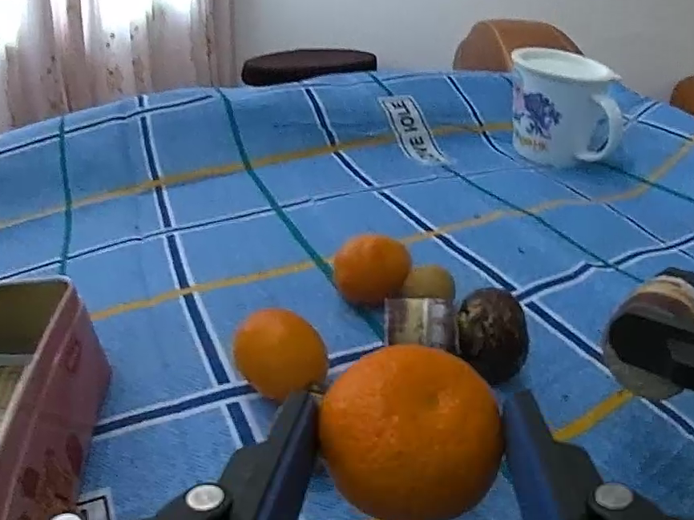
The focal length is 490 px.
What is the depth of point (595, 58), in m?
2.267
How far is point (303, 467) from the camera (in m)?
0.098
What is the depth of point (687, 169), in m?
0.389
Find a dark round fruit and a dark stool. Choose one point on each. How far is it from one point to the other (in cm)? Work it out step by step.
Dark round fruit: at (493, 340), depth ≈ 18.9 cm
Dark stool: at (292, 66), depth ≈ 187.6 cm
Offset across the image ≈ 105.9 cm
Depth offset = 187.6 - 18.9 = 168.7 cm
Straight-line distance = √(offset across the image² + depth offset²) = √(105.9² + 168.7²) = 199.2 cm
